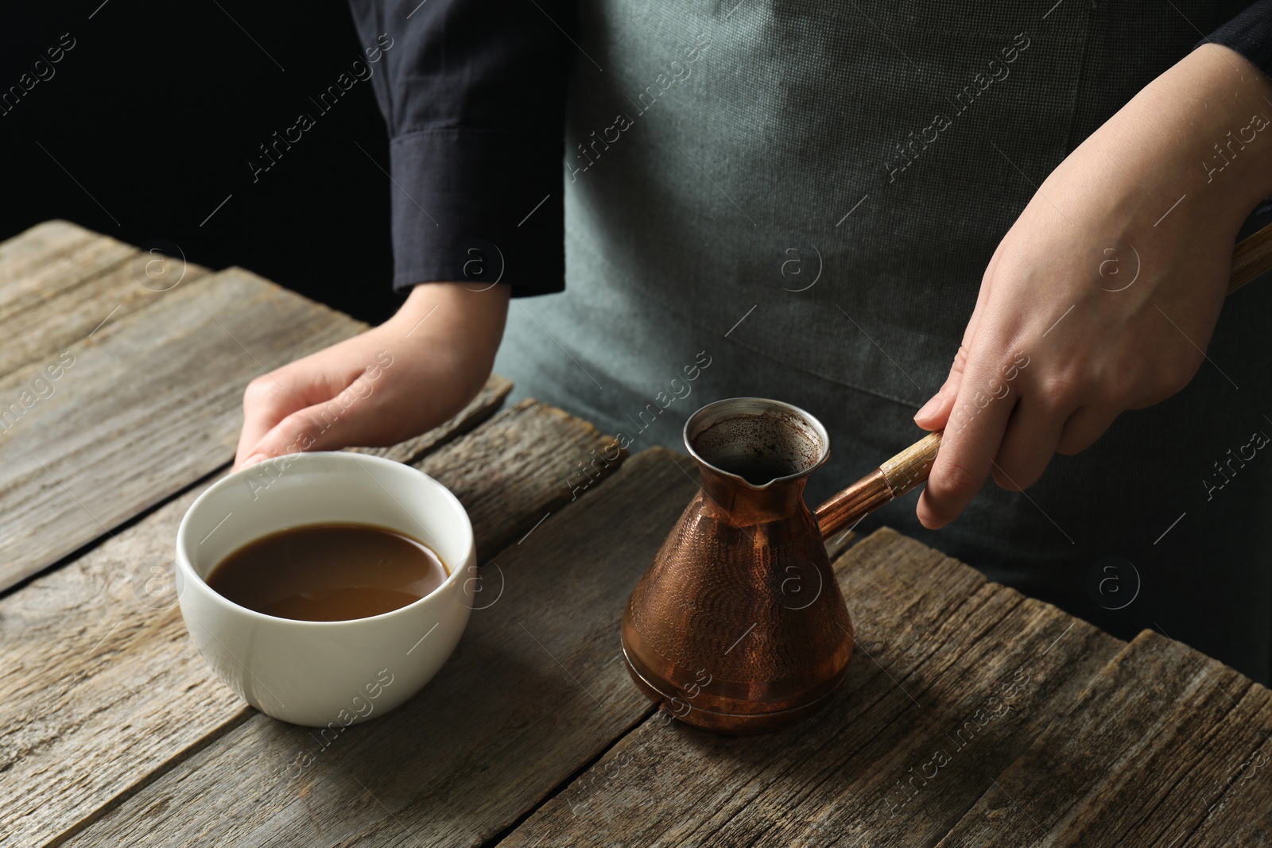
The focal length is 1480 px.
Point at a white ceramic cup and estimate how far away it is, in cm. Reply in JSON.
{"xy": [324, 648], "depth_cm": 48.1}
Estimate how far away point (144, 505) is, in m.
0.610
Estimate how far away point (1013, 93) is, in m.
0.613
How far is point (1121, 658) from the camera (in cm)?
54.6
